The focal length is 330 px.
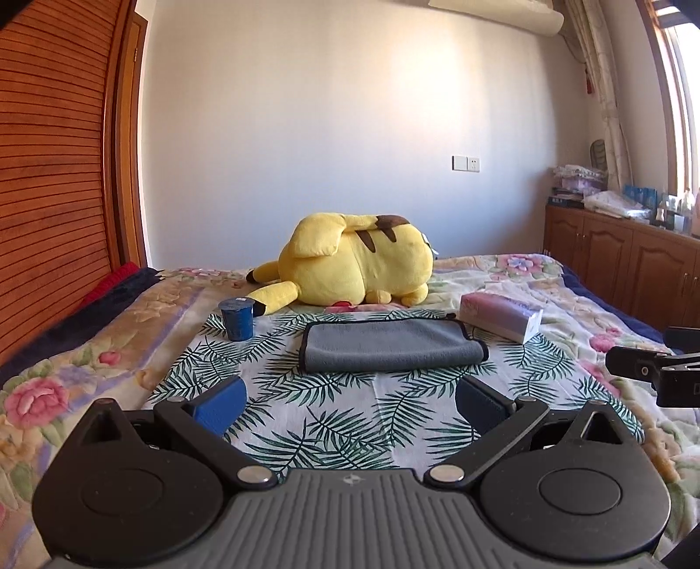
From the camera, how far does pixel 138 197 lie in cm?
144.7

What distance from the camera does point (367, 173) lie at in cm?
156.6

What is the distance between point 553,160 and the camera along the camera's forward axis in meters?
1.549

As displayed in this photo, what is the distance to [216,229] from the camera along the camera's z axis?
160.9cm

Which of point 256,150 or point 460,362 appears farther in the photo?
point 256,150

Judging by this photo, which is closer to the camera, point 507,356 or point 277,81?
point 507,356

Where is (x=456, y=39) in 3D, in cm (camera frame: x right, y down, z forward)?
(57.5, -146.5, 130.1)

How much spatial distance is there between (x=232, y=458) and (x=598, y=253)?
1.711 meters

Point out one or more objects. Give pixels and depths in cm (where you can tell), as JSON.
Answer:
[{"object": "grey towel", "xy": [391, 345], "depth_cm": 49.6}, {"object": "yellow plush toy", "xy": [355, 271], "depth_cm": 72.3}, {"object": "leaf-print cloth", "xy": [323, 420], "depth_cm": 35.1}, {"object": "wooden wardrobe", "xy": [52, 175]}, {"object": "tissue pack", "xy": [502, 317], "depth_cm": 53.3}, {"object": "blue cup", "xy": [237, 317], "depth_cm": 51.7}]

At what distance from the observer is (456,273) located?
3.148 ft

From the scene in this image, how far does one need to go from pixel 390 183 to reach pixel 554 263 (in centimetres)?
92.6

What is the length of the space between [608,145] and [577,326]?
141.6 cm

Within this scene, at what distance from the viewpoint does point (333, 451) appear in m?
0.303

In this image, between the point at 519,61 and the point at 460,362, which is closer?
the point at 460,362

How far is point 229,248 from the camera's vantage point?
1.652 metres

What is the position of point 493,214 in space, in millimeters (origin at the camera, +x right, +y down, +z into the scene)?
(787, -495, 1664)

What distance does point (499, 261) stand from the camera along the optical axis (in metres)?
1.015

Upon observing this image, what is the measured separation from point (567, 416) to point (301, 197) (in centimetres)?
164.4
